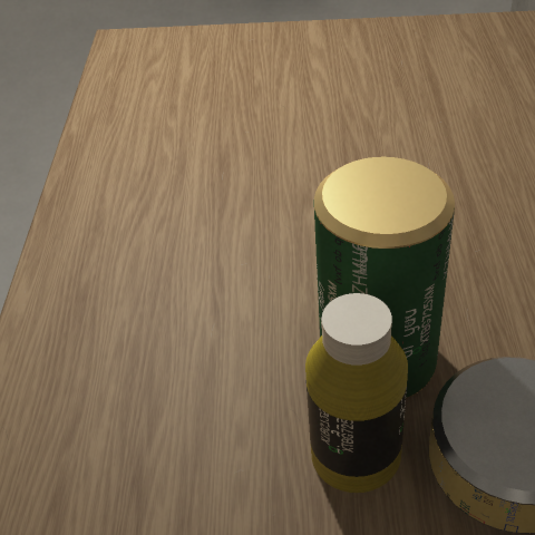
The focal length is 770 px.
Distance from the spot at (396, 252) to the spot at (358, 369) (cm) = 5.4 cm
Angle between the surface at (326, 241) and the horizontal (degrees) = 90 degrees
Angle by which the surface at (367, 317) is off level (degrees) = 0 degrees
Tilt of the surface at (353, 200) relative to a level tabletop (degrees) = 0 degrees
